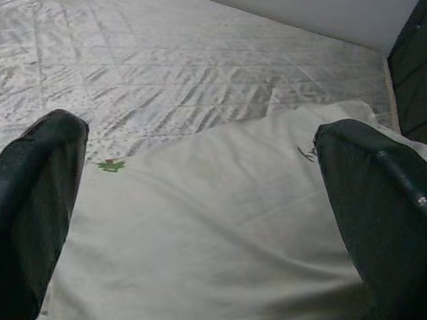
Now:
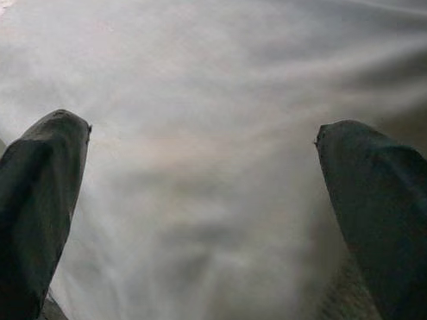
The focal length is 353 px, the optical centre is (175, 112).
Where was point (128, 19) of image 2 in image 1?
[153, 227]
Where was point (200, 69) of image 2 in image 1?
[184, 276]
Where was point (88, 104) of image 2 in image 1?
[119, 279]
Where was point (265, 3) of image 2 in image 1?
[229, 241]
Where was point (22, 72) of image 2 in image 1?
[83, 238]
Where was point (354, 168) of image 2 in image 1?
on the gripper
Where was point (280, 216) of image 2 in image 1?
out of view
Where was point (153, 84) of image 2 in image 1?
[157, 278]
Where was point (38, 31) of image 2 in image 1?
[98, 213]
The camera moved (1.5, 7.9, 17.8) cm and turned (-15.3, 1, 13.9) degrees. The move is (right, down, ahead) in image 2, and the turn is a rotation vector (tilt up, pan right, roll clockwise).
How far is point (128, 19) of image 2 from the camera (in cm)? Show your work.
In image 1: (153, 227)
Lens distortion: small
With the camera's turn undone = (153, 227) rotated by (15.3, -1, -13.9) degrees = (164, 132)
Shift in y = 132 - 19 = 113 px
Pixels from centre = 132 - 112 = 20 px
Depth = (focal length * move down - pixels from centre * move ahead) / shift = (353 * 7.9 - 20 * 17.8) / 113 = (2788.7 - 356) / 113 = 2432.7 / 113 = 21.5 cm
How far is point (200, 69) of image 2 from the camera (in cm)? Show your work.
In image 1: (184, 276)
Lens distortion: small
With the camera's turn undone = (184, 276) rotated by (15.3, -1, -13.9) degrees = (203, 167)
Shift in y = 167 - 69 = 98 px
Pixels from centre = 167 - 112 = 55 px
Depth = (focal length * move down - pixels from centre * move ahead) / shift = (353 * 7.9 - 55 * 17.8) / 98 = (2788.7 - 979) / 98 = 1809.7 / 98 = 18.5 cm
